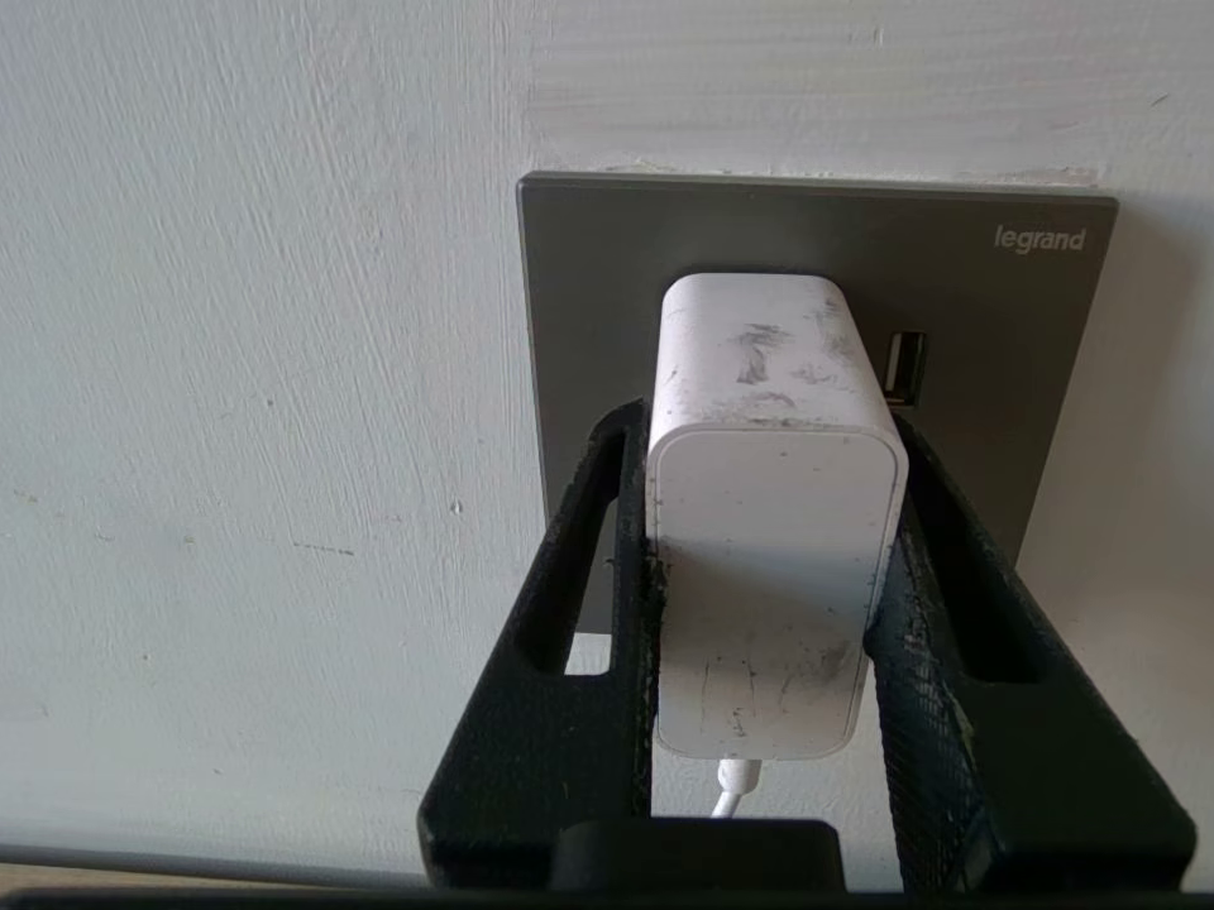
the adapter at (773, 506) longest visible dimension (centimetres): 7.2
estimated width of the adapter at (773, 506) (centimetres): 3.0
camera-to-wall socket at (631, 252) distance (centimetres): 13.1
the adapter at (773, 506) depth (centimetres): 9.7
